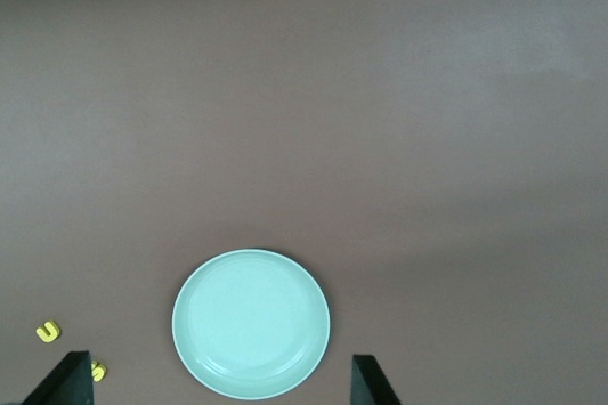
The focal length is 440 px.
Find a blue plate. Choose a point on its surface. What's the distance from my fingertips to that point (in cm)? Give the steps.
Where the fingertips would meet: pixel (225, 364), depth: about 16.4 cm
Blue plate: pixel (250, 324), depth: about 57.4 cm
Ahead = object depth - fingertip depth = 57.4 - 16.4 = 41.0 cm
Right of the fingertips: about 0.5 cm
Down from the fingertips: about 9.7 cm
Total distance = sqrt(ahead^2 + right^2 + down^2) = sqrt(41.0^2 + 0.5^2 + 9.7^2) = 42.1 cm
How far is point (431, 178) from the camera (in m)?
0.552
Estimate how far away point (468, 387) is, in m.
0.584
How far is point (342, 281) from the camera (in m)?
0.569
